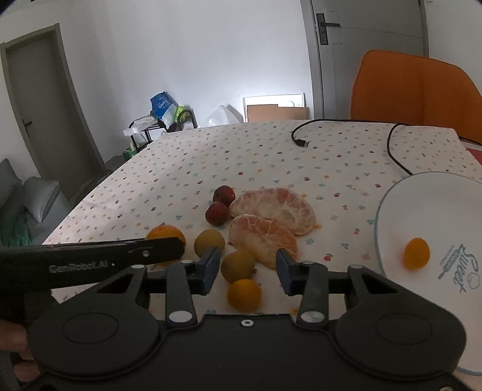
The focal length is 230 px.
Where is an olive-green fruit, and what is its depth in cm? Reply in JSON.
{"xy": [210, 238], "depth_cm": 19.2}
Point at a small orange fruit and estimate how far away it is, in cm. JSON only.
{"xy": [163, 231], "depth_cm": 18.8}
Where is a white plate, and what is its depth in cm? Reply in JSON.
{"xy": [437, 208], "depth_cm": 16.6}
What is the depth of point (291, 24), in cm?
115.7
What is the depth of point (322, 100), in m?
1.42
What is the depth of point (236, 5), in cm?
115.0
